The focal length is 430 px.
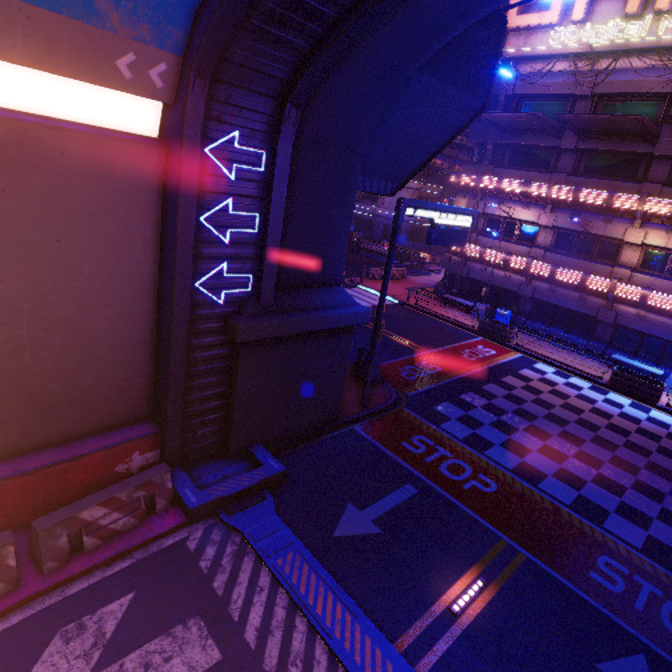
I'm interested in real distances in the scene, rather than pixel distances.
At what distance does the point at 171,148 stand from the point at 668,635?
1406cm

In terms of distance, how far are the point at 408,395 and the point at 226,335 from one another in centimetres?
899

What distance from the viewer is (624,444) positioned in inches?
626

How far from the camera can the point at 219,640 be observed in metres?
7.72

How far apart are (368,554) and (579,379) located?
55.7ft

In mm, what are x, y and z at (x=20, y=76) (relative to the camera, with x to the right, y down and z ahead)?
(-5117, -4252, 6973)

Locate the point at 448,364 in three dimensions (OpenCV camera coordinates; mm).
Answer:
(5575, 1335, 20753)

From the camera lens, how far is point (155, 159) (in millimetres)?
8534

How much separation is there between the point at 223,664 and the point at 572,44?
29889 millimetres

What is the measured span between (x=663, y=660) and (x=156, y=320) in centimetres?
1235

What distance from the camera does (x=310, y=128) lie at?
9877 mm

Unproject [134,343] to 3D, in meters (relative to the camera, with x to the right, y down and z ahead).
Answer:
(-4.43, 0.12, 9.77)

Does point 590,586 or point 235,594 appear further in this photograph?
point 590,586

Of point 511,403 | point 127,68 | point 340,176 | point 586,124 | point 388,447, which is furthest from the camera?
point 586,124

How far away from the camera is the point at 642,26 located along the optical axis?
19.8 meters

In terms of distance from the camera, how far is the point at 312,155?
33.8ft

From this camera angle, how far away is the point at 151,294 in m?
9.60

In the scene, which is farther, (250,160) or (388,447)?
(388,447)

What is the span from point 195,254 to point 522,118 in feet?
73.1

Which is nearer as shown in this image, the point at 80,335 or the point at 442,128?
the point at 80,335

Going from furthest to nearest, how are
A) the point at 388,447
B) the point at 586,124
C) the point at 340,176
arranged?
1. the point at 586,124
2. the point at 388,447
3. the point at 340,176

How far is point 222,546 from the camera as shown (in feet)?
31.0

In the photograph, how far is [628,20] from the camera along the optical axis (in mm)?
20198
